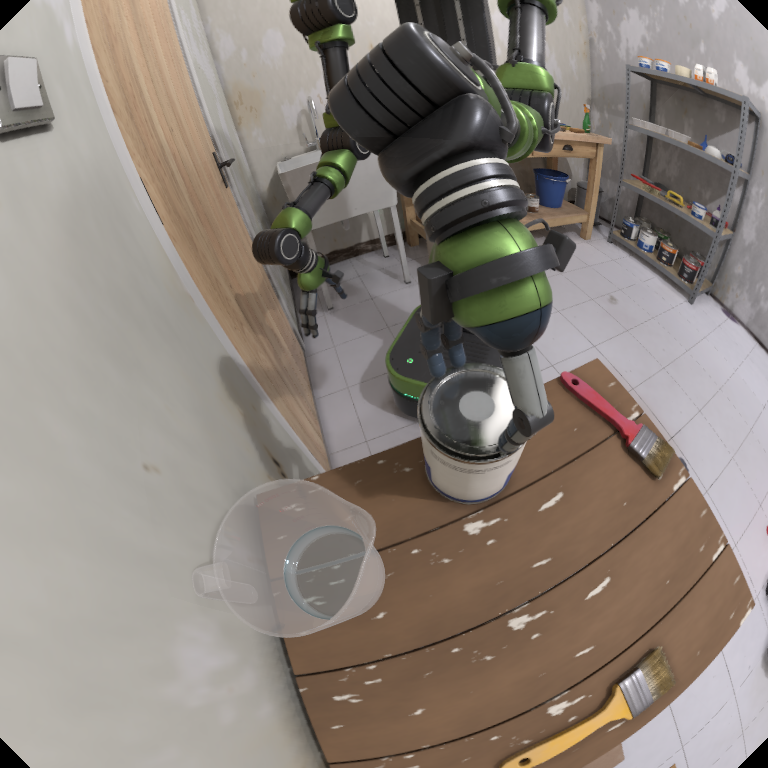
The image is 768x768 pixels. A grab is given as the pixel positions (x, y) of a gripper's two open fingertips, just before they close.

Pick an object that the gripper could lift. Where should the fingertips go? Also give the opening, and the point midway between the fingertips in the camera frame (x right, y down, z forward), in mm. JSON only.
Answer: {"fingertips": [[615, 441], [627, 415]], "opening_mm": 53, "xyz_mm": [321, 60, 337]}

